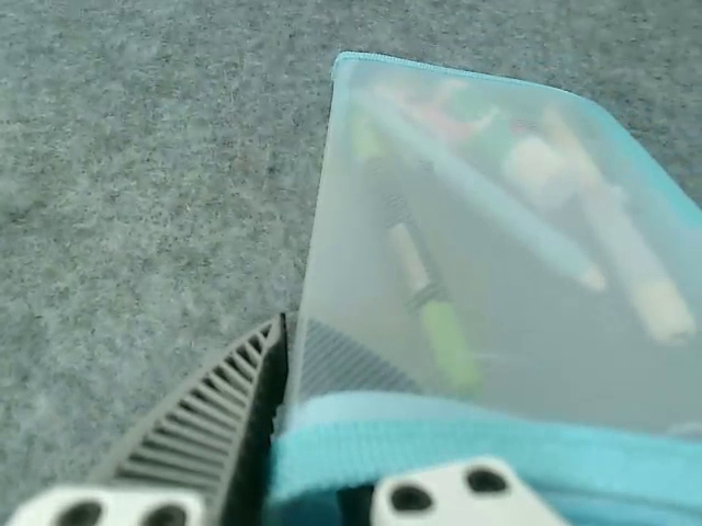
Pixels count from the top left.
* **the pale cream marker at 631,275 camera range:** 21.0 cm
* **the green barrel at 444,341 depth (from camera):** 18.2 cm
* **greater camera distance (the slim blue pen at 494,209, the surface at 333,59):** the surface at 333,59
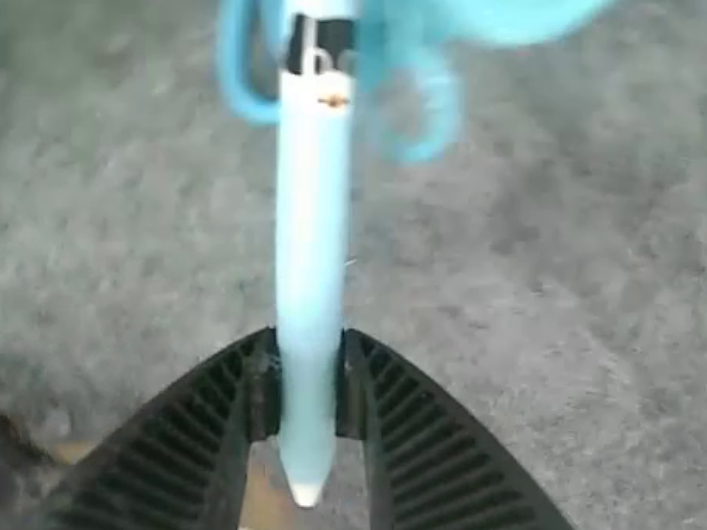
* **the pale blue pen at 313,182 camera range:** 11.1 cm
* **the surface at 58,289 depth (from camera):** 21.7 cm
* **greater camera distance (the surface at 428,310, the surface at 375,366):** the surface at 428,310
